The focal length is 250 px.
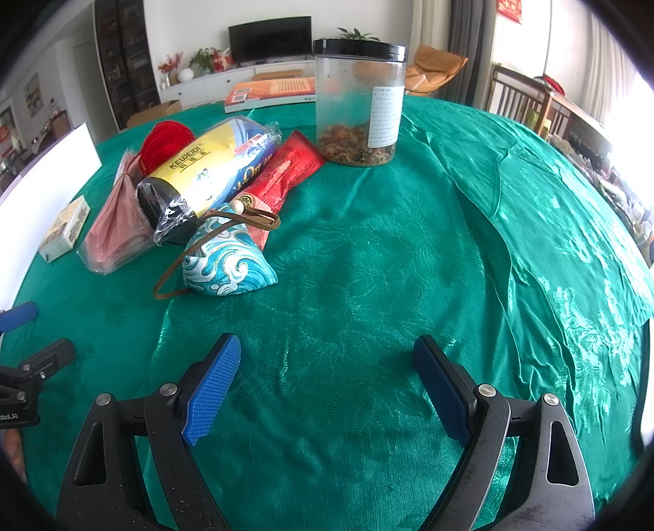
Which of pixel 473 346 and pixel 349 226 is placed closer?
pixel 473 346

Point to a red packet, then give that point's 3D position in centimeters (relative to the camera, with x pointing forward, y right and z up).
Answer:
(282, 172), at (17.1, -2.9, 7.1)

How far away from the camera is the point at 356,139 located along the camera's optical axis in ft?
0.647

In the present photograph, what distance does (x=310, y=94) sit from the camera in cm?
35.1

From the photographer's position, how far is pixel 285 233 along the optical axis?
0.163 metres

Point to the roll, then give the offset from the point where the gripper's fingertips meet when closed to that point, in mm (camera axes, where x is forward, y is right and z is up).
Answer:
[204, 176], offset (3, -72, 93)

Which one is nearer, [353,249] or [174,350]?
[174,350]

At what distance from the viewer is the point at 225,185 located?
0.472 feet

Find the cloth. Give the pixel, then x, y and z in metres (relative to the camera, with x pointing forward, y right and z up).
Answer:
(511, 229), at (0.167, 0.157, 0.035)

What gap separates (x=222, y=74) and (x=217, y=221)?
9.363 feet

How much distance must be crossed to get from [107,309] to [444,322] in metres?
0.213

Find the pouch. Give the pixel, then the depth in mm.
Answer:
(225, 262), 115 mm

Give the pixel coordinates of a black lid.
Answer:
[359,50]

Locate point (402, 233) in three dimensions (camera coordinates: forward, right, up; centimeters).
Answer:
(16.1, 5.3, 2.5)

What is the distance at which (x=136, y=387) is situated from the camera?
3.82 inches

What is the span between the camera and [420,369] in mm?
99

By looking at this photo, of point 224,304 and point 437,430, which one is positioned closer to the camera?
point 437,430

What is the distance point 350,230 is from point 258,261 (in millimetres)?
67

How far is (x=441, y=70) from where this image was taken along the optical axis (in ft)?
4.457

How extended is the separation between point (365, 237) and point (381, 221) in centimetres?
2.0

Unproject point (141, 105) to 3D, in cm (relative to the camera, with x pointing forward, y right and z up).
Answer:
(194.5, -219.4, 199.8)

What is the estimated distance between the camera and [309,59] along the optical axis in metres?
1.947
